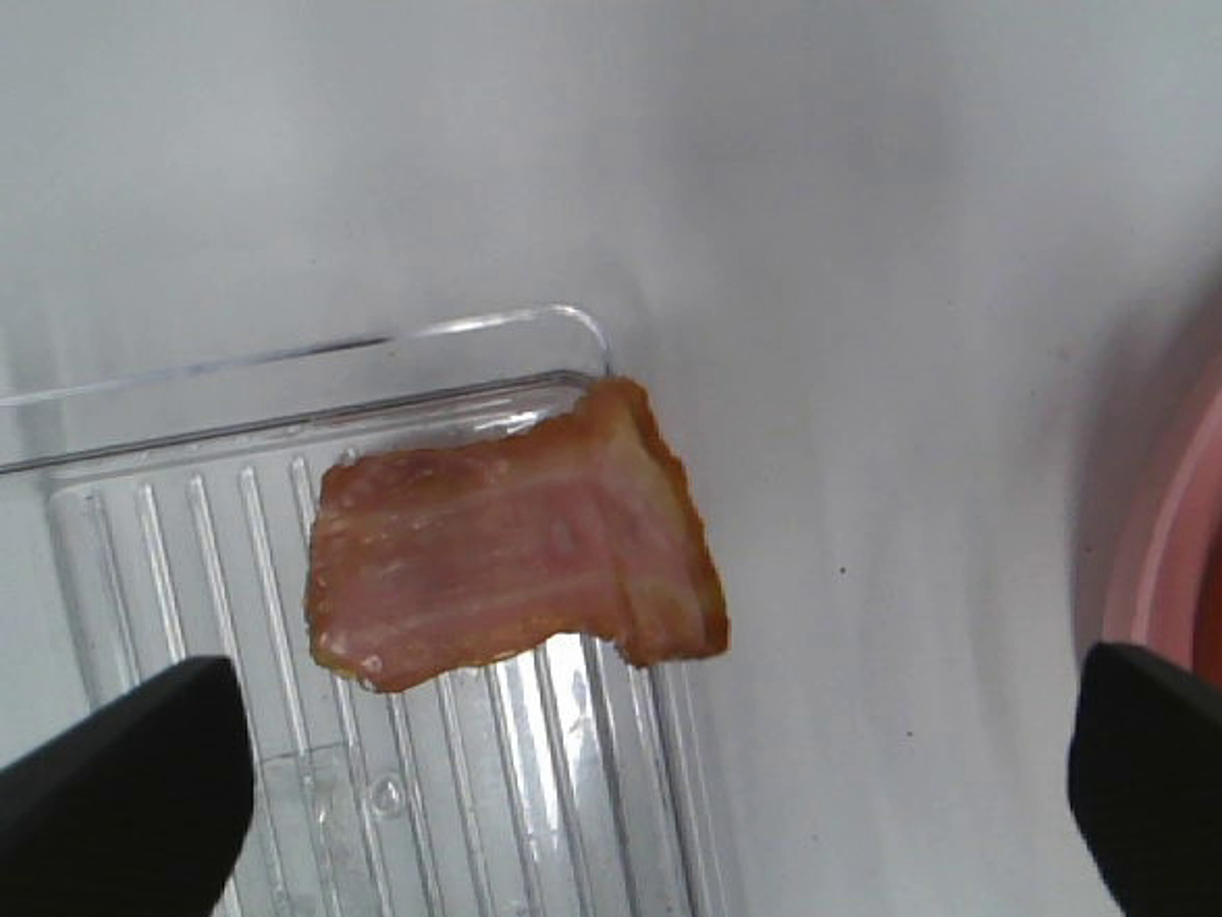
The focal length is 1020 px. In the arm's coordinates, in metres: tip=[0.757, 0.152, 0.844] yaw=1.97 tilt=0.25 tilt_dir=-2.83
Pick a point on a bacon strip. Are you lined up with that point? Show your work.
Bacon strip: at (460, 556)
Going straight down, the gripper lands at: (651, 641)
Offset right in the picture ≈ -0.039 m
Offset up in the picture ≈ -0.002 m
Picture right, in the arm's axes = (cos(yaw), sin(yaw)) = (cos(1.97), sin(1.97)) = (-0.389, 0.921)
Picture up, in the arm's axes = (-sin(yaw), cos(yaw)) = (-0.921, -0.389)
Move = offset right × picture right + offset up × picture up = -0.039 × (-0.389, 0.921) + (-0.002) × (-0.921, -0.389) = (0.017, -0.035) m
Goal = tip + move = (0.757, 0.152) + (0.017, -0.035) = (0.774, 0.117) m
Length of the move = √(0.017² + (-0.035)²) = 0.039 m
Lined up (within 0.02 m)? 0.039 ≥ 0.02, so no
